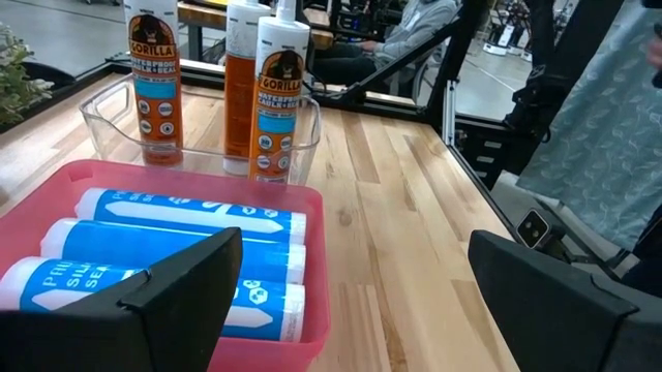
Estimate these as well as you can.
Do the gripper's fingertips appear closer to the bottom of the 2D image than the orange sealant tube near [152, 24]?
Yes.
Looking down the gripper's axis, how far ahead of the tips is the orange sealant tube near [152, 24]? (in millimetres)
Roughly 276 millimetres.
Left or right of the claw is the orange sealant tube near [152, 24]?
Left.
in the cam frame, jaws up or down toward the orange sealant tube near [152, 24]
Up.
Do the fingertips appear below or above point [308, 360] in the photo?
Above.
